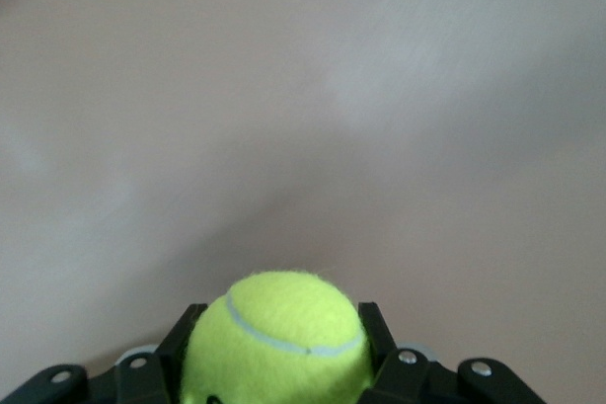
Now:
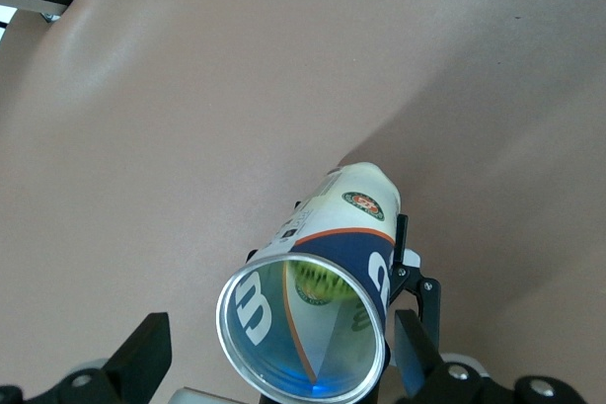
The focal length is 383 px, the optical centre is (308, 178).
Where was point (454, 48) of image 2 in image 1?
[158, 320]
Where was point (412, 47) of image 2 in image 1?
[127, 307]
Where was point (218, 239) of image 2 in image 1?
out of view
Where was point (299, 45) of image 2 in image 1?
[36, 272]
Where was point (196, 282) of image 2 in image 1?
out of view
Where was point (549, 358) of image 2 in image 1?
out of view
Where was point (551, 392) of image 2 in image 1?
on the gripper
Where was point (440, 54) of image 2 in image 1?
[147, 320]
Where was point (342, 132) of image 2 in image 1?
[57, 351]
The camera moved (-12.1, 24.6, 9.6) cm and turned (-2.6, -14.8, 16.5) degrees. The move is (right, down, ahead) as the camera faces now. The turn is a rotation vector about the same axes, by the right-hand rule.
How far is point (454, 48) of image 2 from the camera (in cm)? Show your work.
Match in image 1: (158, 320)
Lens distortion: small
With the camera's turn undone = (158, 320) rotated by (2.6, 14.8, -16.5) degrees = (304, 315)
Shift in y = 315 - 48 = 267 px
Pixels from centre = 315 - 178 = 137 px
Depth = (focal length · move down - pixels from centre · move ahead) / shift = (383 · 24.6 - 137 · 9.6) / 267 = (9421.8 - 1315.2) / 267 = 8106.6 / 267 = 30.4 cm
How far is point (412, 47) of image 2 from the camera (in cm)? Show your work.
Match in image 1: (127, 307)
Lens distortion: small
With the camera's turn undone = (127, 307) rotated by (2.6, 14.8, -16.5) degrees = (274, 309)
Shift in y = 309 - 47 = 262 px
Pixels from centre = 309 - 178 = 131 px
Depth = (focal length · move down - pixels from centre · move ahead) / shift = (383 · 24.6 - 131 · 9.6) / 262 = (9421.8 - 1257.6) / 262 = 8164.2 / 262 = 31.2 cm
